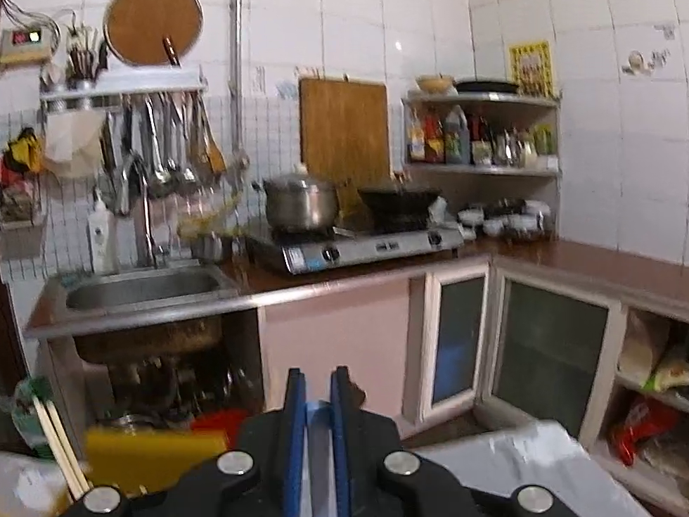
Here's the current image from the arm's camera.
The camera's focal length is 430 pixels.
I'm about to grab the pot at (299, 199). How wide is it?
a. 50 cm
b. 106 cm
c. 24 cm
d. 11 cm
c.
